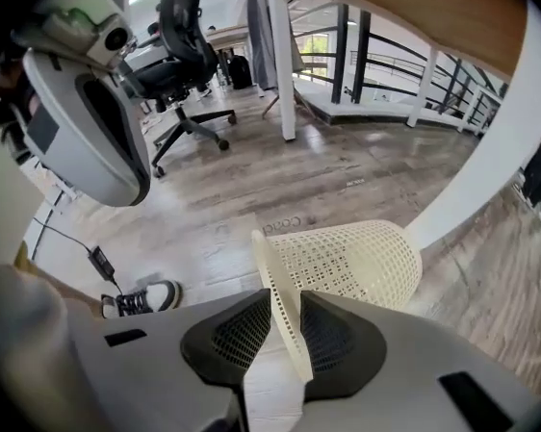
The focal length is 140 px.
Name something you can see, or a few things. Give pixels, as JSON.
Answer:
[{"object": "wastebasket", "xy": [361, 259]}]

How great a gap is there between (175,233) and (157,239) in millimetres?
93

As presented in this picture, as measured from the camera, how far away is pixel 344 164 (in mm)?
571

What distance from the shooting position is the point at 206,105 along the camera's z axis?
58.00 inches

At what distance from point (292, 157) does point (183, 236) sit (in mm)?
555

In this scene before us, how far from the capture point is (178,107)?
26.92 inches

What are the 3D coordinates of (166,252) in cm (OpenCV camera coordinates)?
(-37.5, 12.8, 45.7)

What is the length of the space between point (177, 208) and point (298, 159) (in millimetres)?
567

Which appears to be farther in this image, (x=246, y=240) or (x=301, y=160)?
(x=301, y=160)

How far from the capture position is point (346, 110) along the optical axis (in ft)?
2.403

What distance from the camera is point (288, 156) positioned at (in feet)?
2.106

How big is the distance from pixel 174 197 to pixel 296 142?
2.137 ft

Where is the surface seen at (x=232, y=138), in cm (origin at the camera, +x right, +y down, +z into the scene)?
(-23.9, -47.7, 82.4)

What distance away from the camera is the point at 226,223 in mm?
484

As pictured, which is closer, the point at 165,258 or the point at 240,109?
the point at 165,258

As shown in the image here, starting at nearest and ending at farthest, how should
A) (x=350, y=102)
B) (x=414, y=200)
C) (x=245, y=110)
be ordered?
(x=414, y=200) → (x=350, y=102) → (x=245, y=110)

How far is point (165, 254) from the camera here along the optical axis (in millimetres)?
453

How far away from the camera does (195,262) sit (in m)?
0.423
